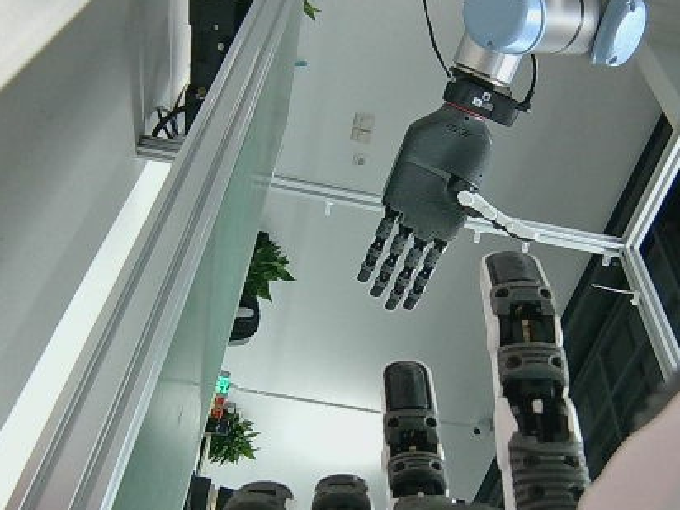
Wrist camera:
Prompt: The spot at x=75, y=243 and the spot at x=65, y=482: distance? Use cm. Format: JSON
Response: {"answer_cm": 60.0}

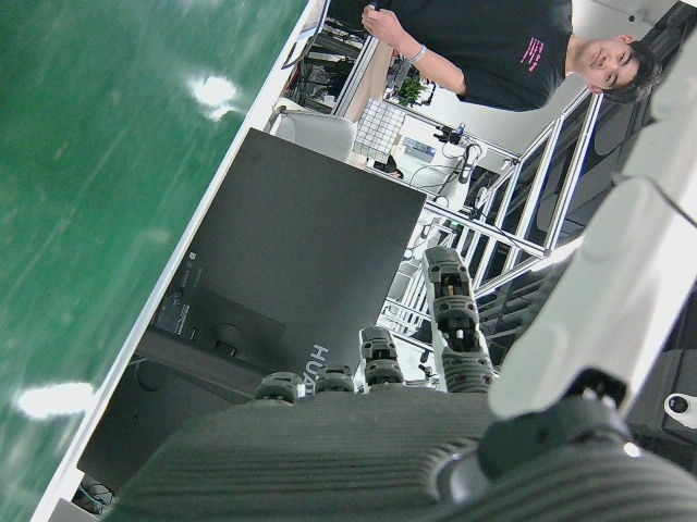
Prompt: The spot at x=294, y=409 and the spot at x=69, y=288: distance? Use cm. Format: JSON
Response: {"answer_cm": 11.6}

